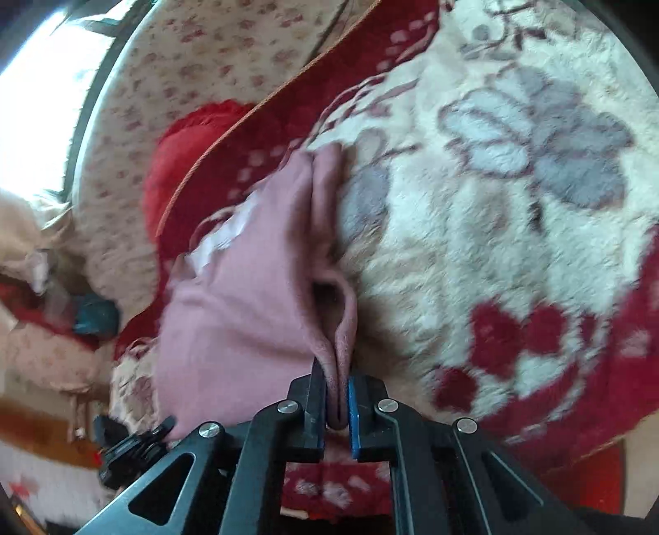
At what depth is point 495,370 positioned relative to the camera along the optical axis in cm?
9.2

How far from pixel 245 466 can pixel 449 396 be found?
0.091 metres

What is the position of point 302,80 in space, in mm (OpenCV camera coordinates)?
(-43, -306, 273)

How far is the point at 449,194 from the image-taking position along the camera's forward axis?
0.121 m

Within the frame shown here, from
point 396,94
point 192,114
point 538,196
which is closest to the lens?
point 538,196

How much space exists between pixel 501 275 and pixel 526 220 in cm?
3.1

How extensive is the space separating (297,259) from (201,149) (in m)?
0.338

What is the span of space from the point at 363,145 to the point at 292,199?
7.8 centimetres

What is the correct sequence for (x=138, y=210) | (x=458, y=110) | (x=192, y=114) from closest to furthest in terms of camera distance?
(x=458, y=110), (x=192, y=114), (x=138, y=210)

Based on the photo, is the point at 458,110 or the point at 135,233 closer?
the point at 458,110

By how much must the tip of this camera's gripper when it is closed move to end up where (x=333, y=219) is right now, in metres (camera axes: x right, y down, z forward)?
(0.000, -0.088, 0.047)

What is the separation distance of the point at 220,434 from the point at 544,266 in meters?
0.142

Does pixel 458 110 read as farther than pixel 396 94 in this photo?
No

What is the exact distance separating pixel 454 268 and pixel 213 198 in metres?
0.346

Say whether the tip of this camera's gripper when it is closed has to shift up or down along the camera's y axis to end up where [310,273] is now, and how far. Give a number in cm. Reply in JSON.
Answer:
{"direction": "up", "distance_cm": 4.7}

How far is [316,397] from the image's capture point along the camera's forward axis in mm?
89

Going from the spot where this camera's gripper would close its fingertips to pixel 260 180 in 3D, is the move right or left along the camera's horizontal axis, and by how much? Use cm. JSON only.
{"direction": "left", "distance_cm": 9.7}

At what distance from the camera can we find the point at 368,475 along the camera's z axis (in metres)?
0.114

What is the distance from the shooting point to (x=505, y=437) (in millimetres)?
81

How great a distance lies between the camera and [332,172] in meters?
0.184

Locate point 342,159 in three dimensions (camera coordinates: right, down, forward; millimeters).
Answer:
(9, -112, 195)

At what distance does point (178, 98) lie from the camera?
355mm

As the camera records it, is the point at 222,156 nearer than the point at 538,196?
No

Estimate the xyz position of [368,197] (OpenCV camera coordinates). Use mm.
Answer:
(25, -63, 162)

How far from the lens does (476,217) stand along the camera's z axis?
4.25 inches

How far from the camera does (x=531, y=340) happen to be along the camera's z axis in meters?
0.083

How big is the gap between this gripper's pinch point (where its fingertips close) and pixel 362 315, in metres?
0.030
